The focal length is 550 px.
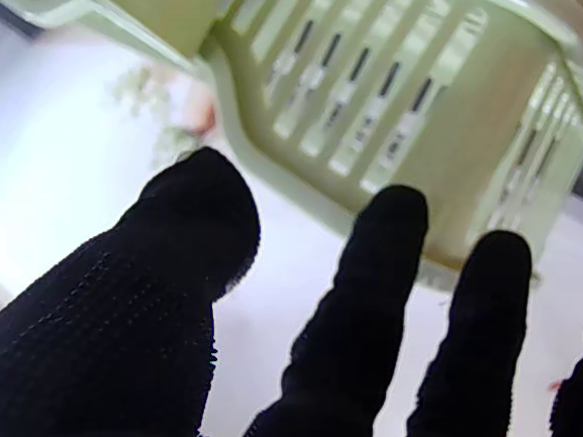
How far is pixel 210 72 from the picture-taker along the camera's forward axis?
0.310m

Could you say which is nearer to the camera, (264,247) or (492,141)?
(492,141)

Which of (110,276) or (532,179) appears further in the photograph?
(532,179)

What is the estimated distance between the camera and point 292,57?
293mm

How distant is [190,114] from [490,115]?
0.780 m

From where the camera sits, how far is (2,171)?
1111 millimetres

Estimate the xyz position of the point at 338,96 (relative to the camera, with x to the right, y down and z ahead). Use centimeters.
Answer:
(2.5, -6.0, 27.5)

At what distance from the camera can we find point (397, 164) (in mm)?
252

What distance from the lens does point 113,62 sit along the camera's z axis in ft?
3.352

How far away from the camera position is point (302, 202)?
0.877 ft

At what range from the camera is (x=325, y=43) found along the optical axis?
285 millimetres

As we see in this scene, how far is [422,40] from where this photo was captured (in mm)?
257

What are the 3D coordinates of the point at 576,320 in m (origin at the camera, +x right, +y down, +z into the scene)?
(0.319, 0.116, 0.572)

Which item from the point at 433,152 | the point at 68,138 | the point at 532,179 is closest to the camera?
the point at 433,152

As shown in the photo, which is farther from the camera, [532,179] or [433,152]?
[532,179]

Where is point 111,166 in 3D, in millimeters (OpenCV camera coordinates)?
(-295, -90, 1031)

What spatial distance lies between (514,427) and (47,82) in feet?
3.143

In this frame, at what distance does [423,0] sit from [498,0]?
39 mm

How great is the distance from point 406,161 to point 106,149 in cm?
86.6

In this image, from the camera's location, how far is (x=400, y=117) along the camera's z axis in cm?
25.6

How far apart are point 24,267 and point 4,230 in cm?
7.6

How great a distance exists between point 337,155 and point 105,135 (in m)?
0.840

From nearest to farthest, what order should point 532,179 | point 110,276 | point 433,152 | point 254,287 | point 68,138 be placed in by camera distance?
point 110,276
point 433,152
point 532,179
point 254,287
point 68,138
